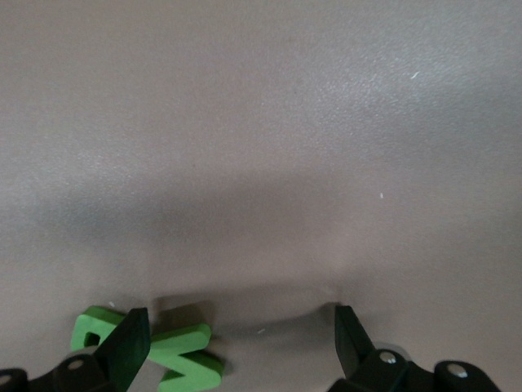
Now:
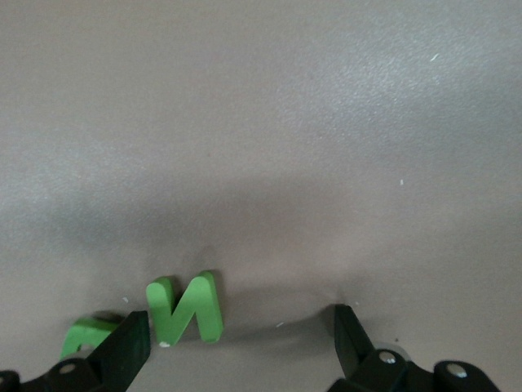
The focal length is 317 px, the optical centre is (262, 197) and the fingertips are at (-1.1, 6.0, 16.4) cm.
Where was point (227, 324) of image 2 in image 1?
[226, 319]
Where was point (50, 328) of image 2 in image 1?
[57, 319]
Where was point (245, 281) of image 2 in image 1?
[243, 278]
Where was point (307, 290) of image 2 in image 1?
[305, 287]
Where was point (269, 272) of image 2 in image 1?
[267, 270]
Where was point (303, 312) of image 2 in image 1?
[301, 308]
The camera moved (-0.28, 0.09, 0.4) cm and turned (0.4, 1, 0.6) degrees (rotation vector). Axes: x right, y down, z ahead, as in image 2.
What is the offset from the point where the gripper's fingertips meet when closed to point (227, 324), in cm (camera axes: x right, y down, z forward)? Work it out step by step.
Match in image 1: (226, 319)
Lens distortion: small
Corrected for the turn = (226, 319) rotated by (-0.4, -1, -0.6) degrees = (222, 322)
Disparity in x = 222 − 227 = -5 px, too small to triangulate
Estimated depth ≈ 14.9 cm
Right of the camera = (x − centre x) × depth ÷ focal length = (227 − 262) × 14.9 ÷ 317 = -1.6 cm
Down from the camera = (y − centre y) × depth ÷ focal length = (324 − 197) × 14.9 ÷ 317 = 6.0 cm
From the fingertips = (right, down, depth) − fingertips = (-1.6, 6.0, 14.9) − (-1.1, 6.0, 16.4) = (-0.5, 0.0, -1.5) cm
Between the fingers? yes
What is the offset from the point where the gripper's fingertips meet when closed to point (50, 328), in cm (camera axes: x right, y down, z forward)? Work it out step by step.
Match in image 1: (57, 319)
Lens distortion: small
Corrected for the turn = (57, 319) rotated by (-0.4, -1, -0.6) degrees = (50, 325)
Disparity in y = 325 − 328 = -3 px, too small to triangulate
Estimated depth ≈ 15.4 cm
Right of the camera ≈ -10.5 cm
Down from the camera ≈ 6.5 cm
From the fingertips = (right, down, depth) − fingertips = (-10.5, 6.5, 15.4) − (-1.1, 6.0, 16.4) = (-9.4, 0.5, -1.0) cm
Between the fingers? no
